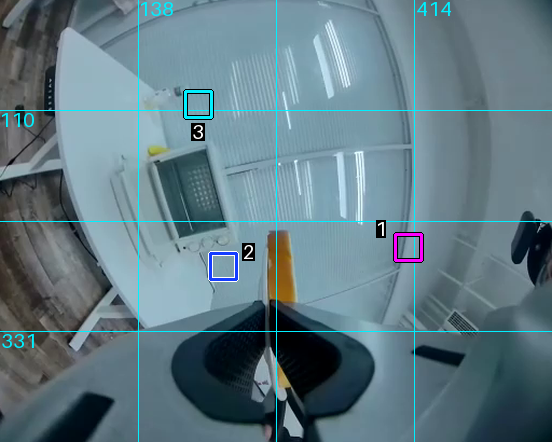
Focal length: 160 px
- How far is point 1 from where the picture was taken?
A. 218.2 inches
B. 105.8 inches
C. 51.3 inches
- C
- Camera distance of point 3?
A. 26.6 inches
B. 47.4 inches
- A
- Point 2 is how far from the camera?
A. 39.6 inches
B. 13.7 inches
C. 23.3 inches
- A
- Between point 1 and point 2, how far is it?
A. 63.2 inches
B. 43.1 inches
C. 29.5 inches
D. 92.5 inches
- A
